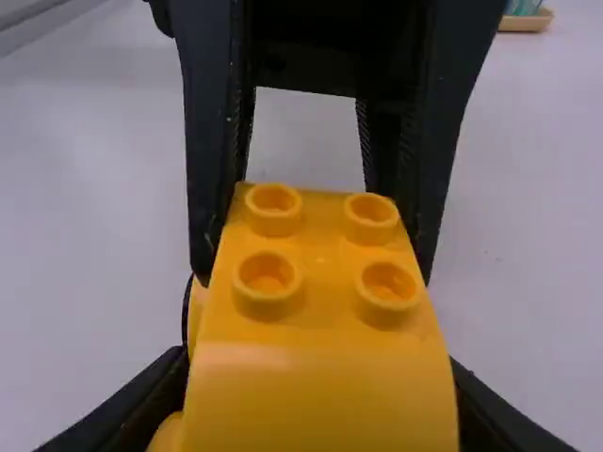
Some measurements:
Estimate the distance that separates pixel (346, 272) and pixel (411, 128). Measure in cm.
3.5
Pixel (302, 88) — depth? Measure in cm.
12.8
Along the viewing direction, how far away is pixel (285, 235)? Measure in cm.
7.3
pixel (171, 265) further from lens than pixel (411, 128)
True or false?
True
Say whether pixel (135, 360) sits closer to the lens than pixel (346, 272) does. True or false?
False
